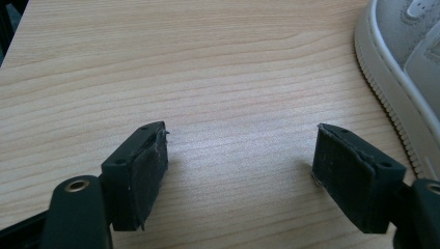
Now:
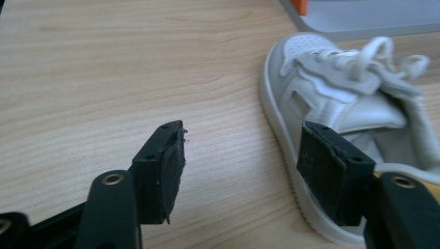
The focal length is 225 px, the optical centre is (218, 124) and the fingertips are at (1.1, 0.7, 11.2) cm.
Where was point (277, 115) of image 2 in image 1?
[400, 76]
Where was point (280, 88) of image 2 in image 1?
[409, 35]
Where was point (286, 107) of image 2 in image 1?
[427, 60]
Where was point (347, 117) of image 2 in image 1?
out of view
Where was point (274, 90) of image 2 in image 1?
[391, 42]
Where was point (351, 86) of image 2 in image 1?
out of view
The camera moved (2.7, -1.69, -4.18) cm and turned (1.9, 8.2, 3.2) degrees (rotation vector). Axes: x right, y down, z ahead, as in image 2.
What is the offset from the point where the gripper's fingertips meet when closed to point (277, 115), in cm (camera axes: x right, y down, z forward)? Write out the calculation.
Match in image 1: (400, 76)
Lens distortion: small
Corrected for the turn = (400, 76) rotated by (-1.9, -8.2, -3.2) degrees = (349, 80)
Parallax in x = 349 - 277 = 72 px
Pixels from centre = 349 - 218 = 131 px
Depth = (focal length × move right - pixels from centre × move ahead) / parallax = (225 × 2.7 - 131 × (-4.18)) / 72 = (607.5 - (-547.58)) / 72 = 1155.08 / 72 = 16.0 cm
Right of the camera = (x - centre x) × depth / focal length = (277 - 218) × 16.0 / 225 = 4.2 cm
Down from the camera = (y - centre y) × depth / focal length = (115 - 124) × 16.0 / 225 = -0.6 cm
From the fingertips = (right, down, depth) - fingertips = (4.2, -0.6, 16.0) - (1.1, 0.7, 11.2) = (3.1, -1.3, 4.8) cm
If I closed now, would that point be between the fingertips? no
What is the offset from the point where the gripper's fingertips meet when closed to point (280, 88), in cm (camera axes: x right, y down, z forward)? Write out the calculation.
Match in image 1: (409, 35)
Lens distortion: small
Corrected for the turn = (409, 35) rotated by (-1.9, -8.2, -3.2) degrees = (353, 43)
Parallax in x = 353 - 280 = 73 px
Pixels from centre = 353 - 218 = 135 px
Depth = (focal length × move right - pixels from centre × move ahead) / parallax = (225 × 2.7 - 135 × (-4.18)) / 73 = (607.5 - (-564.3)) / 73 = 1171.8 / 73 = 16.1 cm
Right of the camera = (x - centre x) × depth / focal length = (280 - 218) × 16.1 / 225 = 4.4 cm
Down from the camera = (y - centre y) × depth / focal length = (88 - 124) × 16.1 / 225 = -2.6 cm
From the fingertips = (right, down, depth) - fingertips = (4.4, -2.6, 16.1) - (1.1, 0.7, 11.2) = (3.3, -3.3, 4.9) cm
If I closed now, would that point be between the fingertips? no
